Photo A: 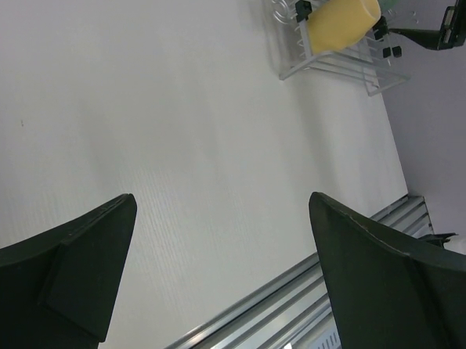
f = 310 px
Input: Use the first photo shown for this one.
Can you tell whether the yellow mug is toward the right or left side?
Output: Right
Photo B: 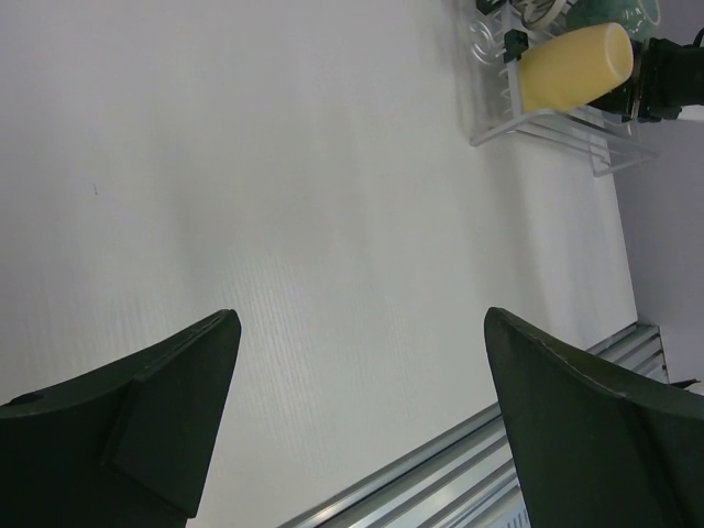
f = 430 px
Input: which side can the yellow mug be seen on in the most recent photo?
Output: Right
